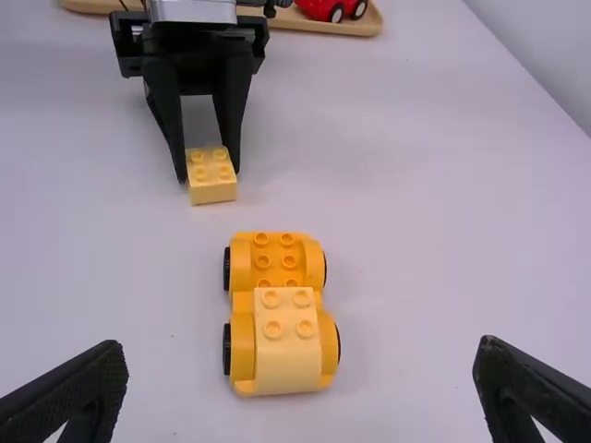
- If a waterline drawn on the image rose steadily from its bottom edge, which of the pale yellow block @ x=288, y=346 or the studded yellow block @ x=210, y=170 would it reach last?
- The studded yellow block
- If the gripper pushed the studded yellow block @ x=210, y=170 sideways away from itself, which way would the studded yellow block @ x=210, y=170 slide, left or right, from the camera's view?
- Left
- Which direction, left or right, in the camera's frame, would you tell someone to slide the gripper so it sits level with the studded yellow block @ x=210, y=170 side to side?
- Left
